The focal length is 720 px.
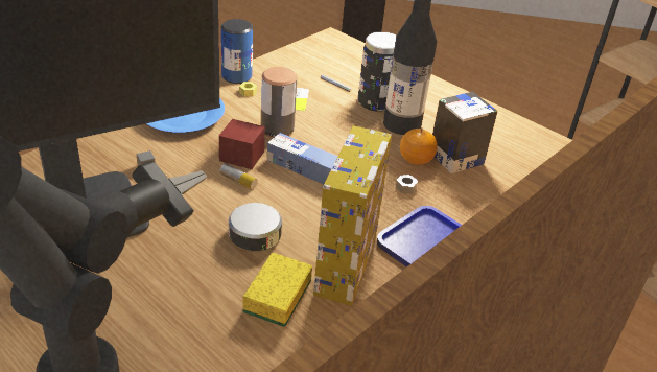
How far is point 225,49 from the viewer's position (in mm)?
1483

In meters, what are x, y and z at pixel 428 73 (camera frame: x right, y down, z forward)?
(0.186, -0.209, 1.349)

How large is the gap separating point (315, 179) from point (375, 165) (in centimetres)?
30.9

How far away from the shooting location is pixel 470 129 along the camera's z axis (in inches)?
50.33

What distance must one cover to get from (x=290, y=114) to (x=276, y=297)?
45.2 cm

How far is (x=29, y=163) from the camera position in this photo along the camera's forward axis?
125.6cm

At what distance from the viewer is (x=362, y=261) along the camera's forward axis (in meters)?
1.061

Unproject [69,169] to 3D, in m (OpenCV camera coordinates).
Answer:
(-0.405, -0.025, 1.105)

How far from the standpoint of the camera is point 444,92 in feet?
5.117

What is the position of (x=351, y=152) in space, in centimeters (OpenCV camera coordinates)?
(3.2, -4.7, 100.0)

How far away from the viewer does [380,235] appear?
1160 millimetres

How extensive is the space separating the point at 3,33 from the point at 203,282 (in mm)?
442

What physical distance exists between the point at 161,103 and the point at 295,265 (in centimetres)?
32.7

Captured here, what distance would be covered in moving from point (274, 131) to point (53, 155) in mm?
430

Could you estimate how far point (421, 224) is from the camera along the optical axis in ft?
3.948

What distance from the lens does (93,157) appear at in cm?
128.5

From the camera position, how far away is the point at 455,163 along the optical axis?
51.78 inches
